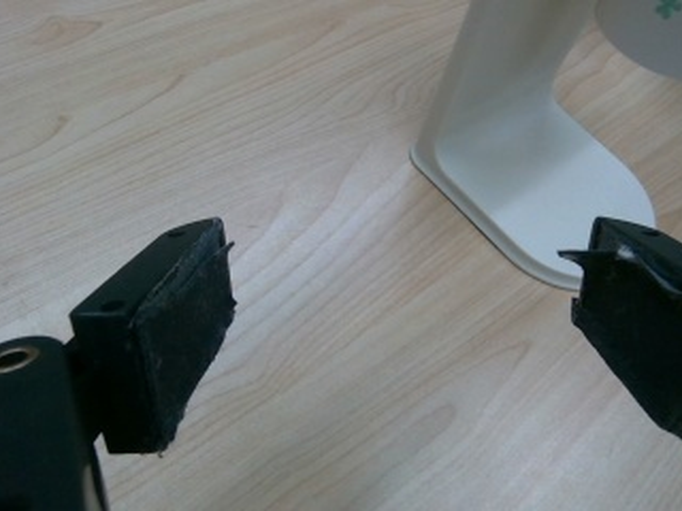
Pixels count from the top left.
> Which is closer to where the photo was taken from, the spot at pixel (126, 239) or the spot at pixel (587, 47)? Reply in plain English.
In the depth comparison of the spot at pixel (126, 239) and the spot at pixel (587, 47), the closer one is the spot at pixel (126, 239).
> Determine whether the spot at pixel (105, 435) is positioned farther from the camera than the spot at pixel (386, 326).
nope
> Quick one: depth of the spot at pixel (114, 199)? Reply in plain English.
The distance from the camera to the spot at pixel (114, 199) comes out to 226 mm.
> For this image, determine the depth of the spot at pixel (525, 363). Reply in plain English.
The spot at pixel (525, 363) sits 206 mm from the camera.
> Estimate depth: the spot at pixel (512, 35). Reply in plain English.
From the look of it, the spot at pixel (512, 35) is 198 mm from the camera.
> Find the real distance, not the image one, between the spot at pixel (525, 363) and the spot at pixel (587, 47). Reply in plain English.
Straight-line distance, the spot at pixel (525, 363) to the spot at pixel (587, 47): 262 mm.
